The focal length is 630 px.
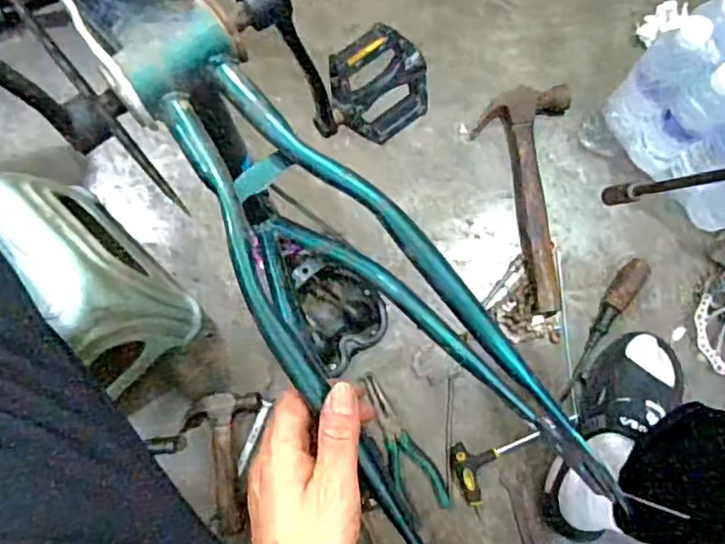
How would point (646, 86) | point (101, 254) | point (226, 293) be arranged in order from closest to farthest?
point (101, 254)
point (646, 86)
point (226, 293)

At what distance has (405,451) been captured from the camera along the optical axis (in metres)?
0.81

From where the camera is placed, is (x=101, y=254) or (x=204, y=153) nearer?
(x=204, y=153)

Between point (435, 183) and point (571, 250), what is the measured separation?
212 mm

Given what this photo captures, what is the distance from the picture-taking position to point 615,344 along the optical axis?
31.75 inches

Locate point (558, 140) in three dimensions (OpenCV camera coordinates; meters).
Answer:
(0.283, -0.186, 0.902)

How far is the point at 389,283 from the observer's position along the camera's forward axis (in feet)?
1.75

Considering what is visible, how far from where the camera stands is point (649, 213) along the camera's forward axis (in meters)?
0.88

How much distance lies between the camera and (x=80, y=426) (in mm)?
561

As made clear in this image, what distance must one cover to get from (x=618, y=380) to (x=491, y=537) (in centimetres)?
25.9

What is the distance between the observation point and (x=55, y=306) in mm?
652

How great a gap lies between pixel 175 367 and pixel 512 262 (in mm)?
479

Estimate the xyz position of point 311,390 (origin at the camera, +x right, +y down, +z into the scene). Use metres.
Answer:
(-0.031, 0.074, 0.382)

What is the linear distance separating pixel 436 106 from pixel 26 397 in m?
0.64

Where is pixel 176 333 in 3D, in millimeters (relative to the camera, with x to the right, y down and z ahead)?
(-243, 84, 831)

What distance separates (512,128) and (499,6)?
0.699 feet

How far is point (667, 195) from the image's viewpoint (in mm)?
867

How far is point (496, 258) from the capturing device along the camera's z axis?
0.87m

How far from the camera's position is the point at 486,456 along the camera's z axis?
0.79m

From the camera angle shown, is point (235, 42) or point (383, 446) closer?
point (235, 42)

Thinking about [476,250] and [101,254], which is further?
[476,250]

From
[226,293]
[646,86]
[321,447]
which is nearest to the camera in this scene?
[321,447]

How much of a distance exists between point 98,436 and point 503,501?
50.9 centimetres
